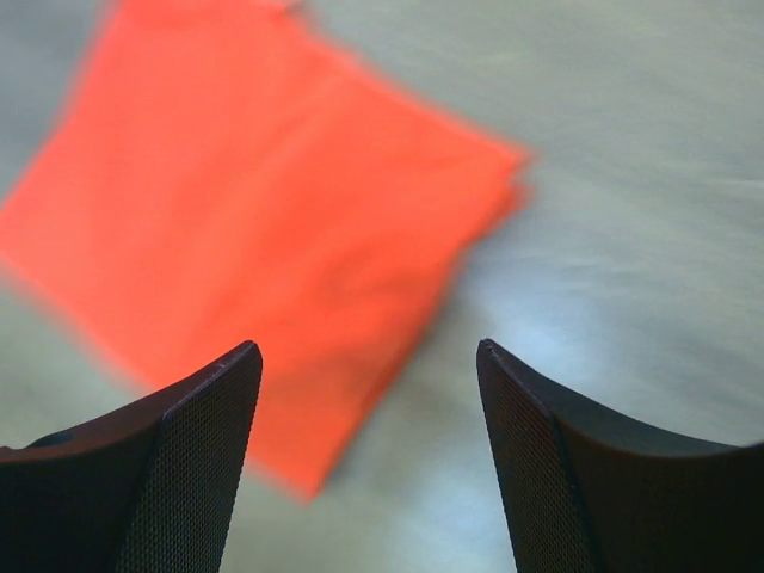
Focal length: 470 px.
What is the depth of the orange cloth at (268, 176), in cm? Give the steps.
Actual size ≈ 22.7 cm
Edges: (135, 376), (350, 55)
Size in pixels = √((350 − 135)² + (376 − 55)²) = 386 px
Depth = focal length × actual size / size in pixels = 470 × 22.7 / 386 = 27.6 cm
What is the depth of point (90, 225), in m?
0.286
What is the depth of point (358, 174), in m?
0.261
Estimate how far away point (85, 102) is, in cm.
29.0
